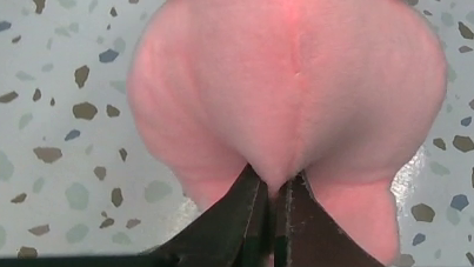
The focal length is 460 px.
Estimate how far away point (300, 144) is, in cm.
11.8
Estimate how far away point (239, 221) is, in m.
0.091
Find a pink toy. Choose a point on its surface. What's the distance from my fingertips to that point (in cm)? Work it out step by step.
Where the fingertips would meet: at (277, 169), depth ≈ 14.8 cm
Pink toy: at (280, 68), depth ≈ 11.4 cm
Forward = object depth - fingertip depth = 11.4 - 14.8 = -3.4 cm
Right of the fingertips ≈ 0.3 cm
Down from the fingertips ≈ -3.0 cm
Distance = √(forward² + right² + down²) = √((-3.4)² + 0.3² + (-3.0)²) = 4.5 cm
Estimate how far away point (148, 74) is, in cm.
13.3
